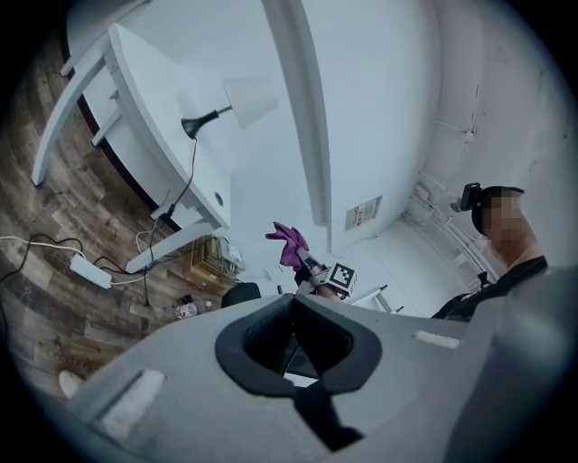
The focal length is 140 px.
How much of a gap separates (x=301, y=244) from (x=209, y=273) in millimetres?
1088

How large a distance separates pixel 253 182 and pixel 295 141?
433mm

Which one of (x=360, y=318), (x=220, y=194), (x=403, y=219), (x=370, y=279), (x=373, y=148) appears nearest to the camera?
(x=360, y=318)

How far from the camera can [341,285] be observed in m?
0.314

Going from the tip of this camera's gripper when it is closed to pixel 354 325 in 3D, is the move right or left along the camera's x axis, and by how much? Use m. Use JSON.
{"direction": "right", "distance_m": 0.026}

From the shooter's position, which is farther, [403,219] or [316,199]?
[403,219]

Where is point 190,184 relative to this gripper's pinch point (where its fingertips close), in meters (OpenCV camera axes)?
(-0.304, -0.180, 0.233)

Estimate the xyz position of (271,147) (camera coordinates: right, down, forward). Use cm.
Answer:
(-13.0, -54.6, 86.5)

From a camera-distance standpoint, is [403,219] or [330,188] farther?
[403,219]

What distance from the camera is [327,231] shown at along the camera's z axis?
1.683 m

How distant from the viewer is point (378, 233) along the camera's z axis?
208.7 cm

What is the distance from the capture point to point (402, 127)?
89.8 centimetres

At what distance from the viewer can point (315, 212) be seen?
1.453 metres

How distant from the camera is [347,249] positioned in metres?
2.036

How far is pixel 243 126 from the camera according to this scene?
1.425 feet

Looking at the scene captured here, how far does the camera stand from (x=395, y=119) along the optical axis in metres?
0.827

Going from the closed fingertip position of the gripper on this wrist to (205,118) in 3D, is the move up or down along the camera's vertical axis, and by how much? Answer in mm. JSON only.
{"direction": "up", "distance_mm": 454}

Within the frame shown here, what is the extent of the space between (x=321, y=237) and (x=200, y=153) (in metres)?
1.620

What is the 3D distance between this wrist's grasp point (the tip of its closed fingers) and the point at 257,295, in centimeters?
101.7

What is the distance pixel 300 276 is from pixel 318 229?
1.319 m

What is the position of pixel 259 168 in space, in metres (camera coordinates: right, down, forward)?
(-0.222, -0.424, 0.939)

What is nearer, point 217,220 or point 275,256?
point 217,220

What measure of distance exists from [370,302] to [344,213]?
1237 mm

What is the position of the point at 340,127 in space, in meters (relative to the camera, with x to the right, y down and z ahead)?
(0.335, -0.671, 0.771)

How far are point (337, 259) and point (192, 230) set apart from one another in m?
1.900

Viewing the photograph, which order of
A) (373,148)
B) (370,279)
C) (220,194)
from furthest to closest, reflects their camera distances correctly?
(370,279) > (373,148) > (220,194)

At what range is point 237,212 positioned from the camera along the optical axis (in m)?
1.130
